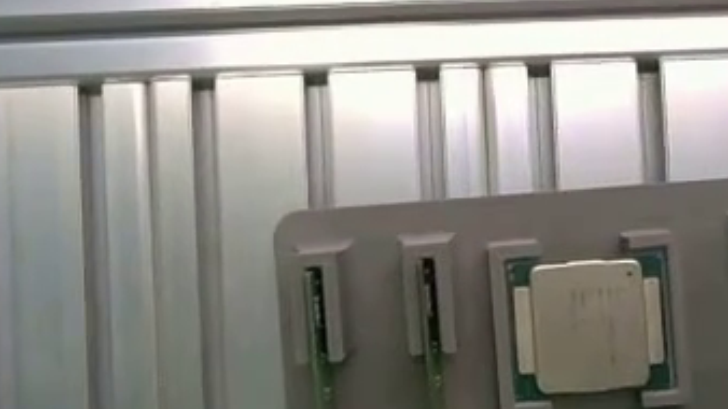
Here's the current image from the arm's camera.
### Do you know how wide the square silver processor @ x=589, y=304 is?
1.4 in, roughly.

